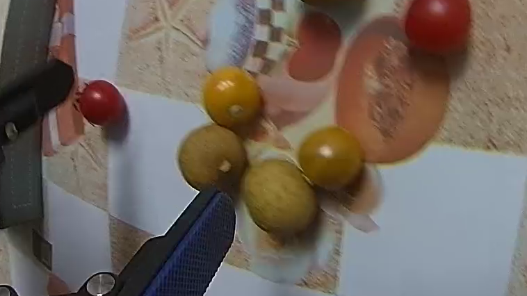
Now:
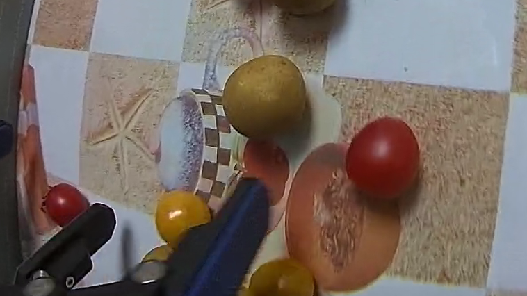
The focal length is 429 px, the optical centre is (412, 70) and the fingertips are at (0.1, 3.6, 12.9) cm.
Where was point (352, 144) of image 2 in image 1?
[408, 8]
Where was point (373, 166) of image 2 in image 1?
[431, 22]
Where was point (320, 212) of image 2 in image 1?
[370, 80]
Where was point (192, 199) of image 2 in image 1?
[242, 73]
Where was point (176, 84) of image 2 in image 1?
out of view
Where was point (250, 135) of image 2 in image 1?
[310, 1]
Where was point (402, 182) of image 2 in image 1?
[456, 39]
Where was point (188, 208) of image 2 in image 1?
[239, 80]
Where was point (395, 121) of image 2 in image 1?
out of view
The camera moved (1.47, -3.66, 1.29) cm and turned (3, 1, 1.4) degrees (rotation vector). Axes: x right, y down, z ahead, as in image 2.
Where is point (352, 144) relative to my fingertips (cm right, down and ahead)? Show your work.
In image 1: (408, 8)
Lens distortion: small
Without the rotation = (408, 8) rotated by (-3, -1, -1.4) degrees = (399, 31)
Shift in y = 31 - 144 = -113 px
Pixels from centre = 31 - 70 = -39 px
Depth = (focal length * move down - pixels from centre * move ahead) / shift = (429 * (-3.66) - (-39) * 1.29) / (-113) = (-1570.14 - (-50.31)) / (-113) = -1519.83 / (-113) = 13.4 cm
Right of the camera = (x - centre x) * depth / focal length = (352 - 412) * 13.4 / 429 = -1.9 cm
Down from the camera = (y - centre y) * depth / focal length = (144 - 70) * 13.4 / 429 = 2.3 cm
Offset = (right, down, depth) - fingertips = (-1.9, 2.3, 13.4) - (0.1, 3.6, 12.9) = (-2.0, -1.3, 0.5) cm
Would the fingertips close on that exact spot? maybe
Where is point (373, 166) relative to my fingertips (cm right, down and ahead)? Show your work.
In image 1: (431, 22)
Lens distortion: small
Without the rotation = (431, 22) rotated by (-3, -1, -1.4) degrees = (423, 44)
Shift in y = 44 - 166 = -122 px
Pixels from centre = 44 - 70 = -26 px
Depth = (focal length * move down - pixels from centre * move ahead) / shift = (429 * (-3.66) - (-26) * 1.29) / (-122) = (-1570.14 - (-33.54)) / (-122) = -1536.6 / (-122) = 12.6 cm
Right of the camera = (x - centre x) * depth / focal length = (373 - 412) * 12.6 / 429 = -1.1 cm
Down from the camera = (y - centre y) * depth / focal length = (166 - 70) * 12.6 / 429 = 2.8 cm
Offset = (right, down, depth) - fingertips = (-1.1, 2.8, 12.6) - (0.1, 3.6, 12.9) = (-1.2, -0.8, -0.3) cm
Would the fingertips close on that exact spot? yes
